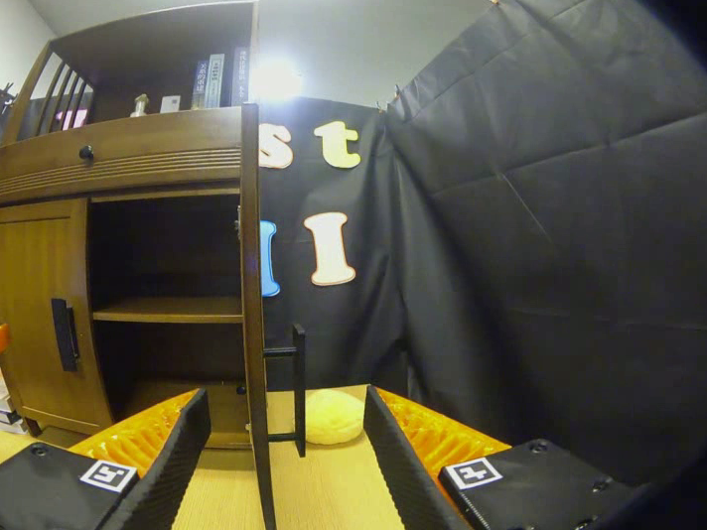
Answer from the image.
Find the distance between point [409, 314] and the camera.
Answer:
Roughly 1.119 m.
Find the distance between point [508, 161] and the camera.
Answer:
Roughly 0.680 m.
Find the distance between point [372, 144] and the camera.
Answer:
Roughly 1.409 m.
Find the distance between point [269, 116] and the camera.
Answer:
Roughly 1.267 m.
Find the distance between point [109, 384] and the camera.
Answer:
Roughly 0.429 m.
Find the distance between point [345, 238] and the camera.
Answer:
Roughly 1.316 m.
